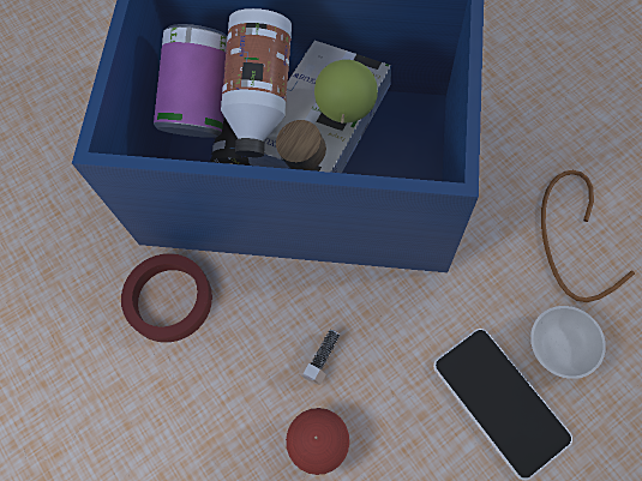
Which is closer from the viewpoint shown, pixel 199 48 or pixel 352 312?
pixel 199 48

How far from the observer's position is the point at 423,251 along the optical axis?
0.764 m

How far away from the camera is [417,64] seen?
85.1 cm

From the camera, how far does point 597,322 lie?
0.794 m

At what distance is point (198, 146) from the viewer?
0.897 metres

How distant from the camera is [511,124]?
892 mm

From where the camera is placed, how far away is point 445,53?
0.824m

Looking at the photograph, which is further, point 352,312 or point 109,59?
point 352,312

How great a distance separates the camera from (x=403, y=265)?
817mm

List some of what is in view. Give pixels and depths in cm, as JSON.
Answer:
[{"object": "bowl", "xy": [568, 342], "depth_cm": 78.3}, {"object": "bottle", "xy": [256, 77], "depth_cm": 68.6}, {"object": "can", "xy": [191, 80], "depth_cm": 72.0}]

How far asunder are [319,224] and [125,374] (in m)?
0.291

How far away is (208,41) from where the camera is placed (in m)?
0.723

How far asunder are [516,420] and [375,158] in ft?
1.175

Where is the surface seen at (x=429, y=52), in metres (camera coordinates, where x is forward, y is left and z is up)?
(0.825, -0.131, 0.229)

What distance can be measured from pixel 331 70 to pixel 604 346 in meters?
0.425

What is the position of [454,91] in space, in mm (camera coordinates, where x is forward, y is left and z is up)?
(800, -157, 175)

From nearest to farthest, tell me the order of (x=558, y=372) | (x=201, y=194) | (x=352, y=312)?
(x=201, y=194), (x=558, y=372), (x=352, y=312)

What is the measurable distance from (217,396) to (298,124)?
0.321m
